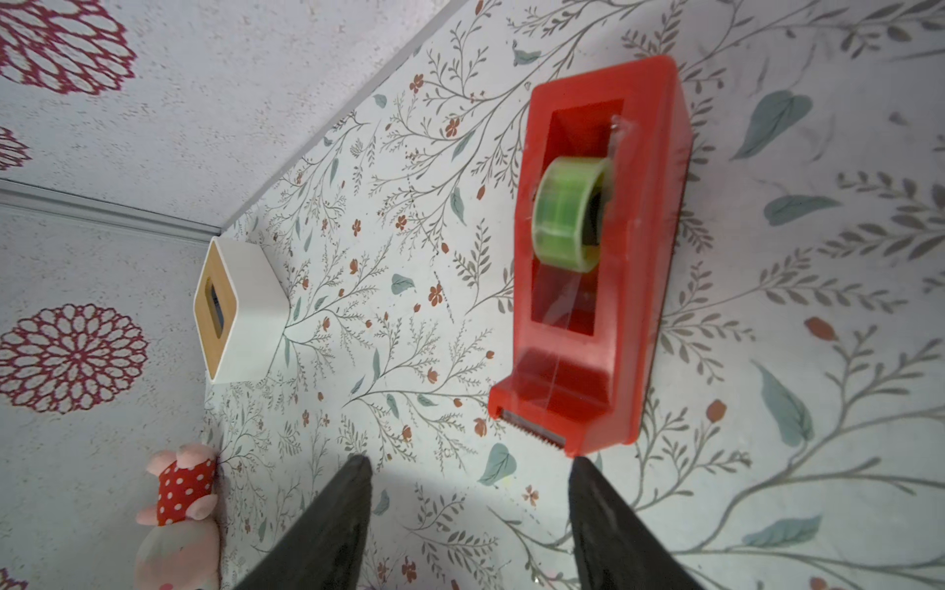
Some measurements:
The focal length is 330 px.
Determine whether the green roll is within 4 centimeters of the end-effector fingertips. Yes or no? no
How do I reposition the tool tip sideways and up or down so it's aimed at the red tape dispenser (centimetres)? right 7.3 centimeters, up 3.9 centimeters
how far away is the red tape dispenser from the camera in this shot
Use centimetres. 13.5 centimeters
